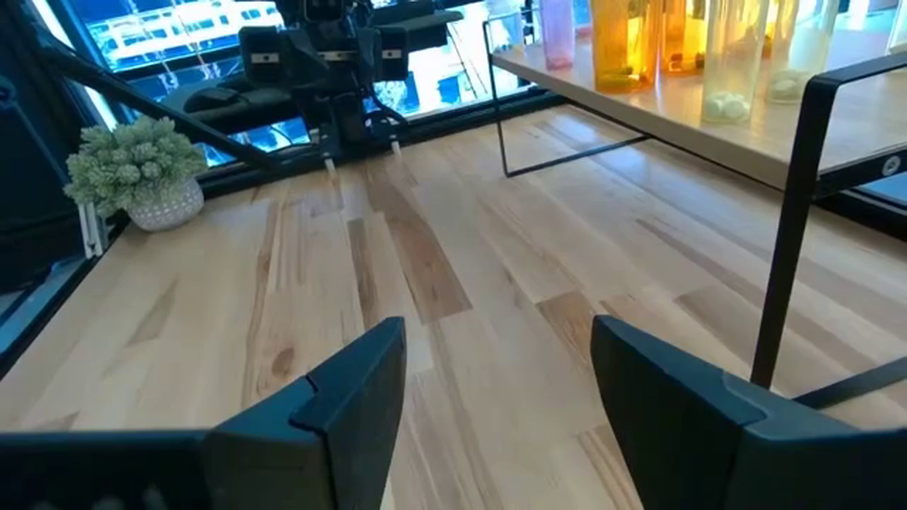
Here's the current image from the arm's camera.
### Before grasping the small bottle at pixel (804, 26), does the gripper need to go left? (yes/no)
No.

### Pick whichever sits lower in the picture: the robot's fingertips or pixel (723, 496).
Pixel (723, 496).

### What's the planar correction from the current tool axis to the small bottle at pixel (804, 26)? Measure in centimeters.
right 17.1 and up 8.6

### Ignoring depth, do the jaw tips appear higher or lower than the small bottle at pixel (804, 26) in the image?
Lower.

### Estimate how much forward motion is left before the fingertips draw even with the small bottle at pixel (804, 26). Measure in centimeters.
17.3

